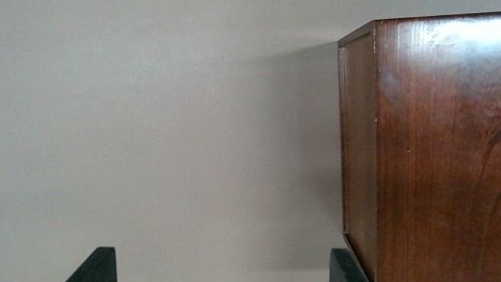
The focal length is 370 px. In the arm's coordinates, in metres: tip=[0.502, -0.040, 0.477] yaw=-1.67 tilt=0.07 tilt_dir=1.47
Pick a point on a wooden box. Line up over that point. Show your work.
Wooden box: at (442, 92)
Going straight down, the gripper lands at: (258, 141)
Error right in the picture ≈ 0.217 m
Error up in the picture ≈ 0.079 m
Picture right, in the arm's axes = (cos(yaw), sin(yaw)) = (cos(-1.67), sin(-1.67)) = (-0.099, -0.995)
Picture up, in the arm's axes = (-sin(yaw), cos(yaw)) = (0.995, -0.099)
Move = error right × picture right + error up × picture up = 0.217 × (-0.099, -0.995) + 0.079 × (0.995, -0.099) = (0.057, -0.224) m
Goal = tip + move = (0.502, -0.040) + (0.057, -0.224) = (0.559, -0.264) m
Length of the move = √(0.057² + (-0.224)²) = 0.231 m
Lined up to begin with (within 0.02 m)? 0.231 ≥ 0.02, so no
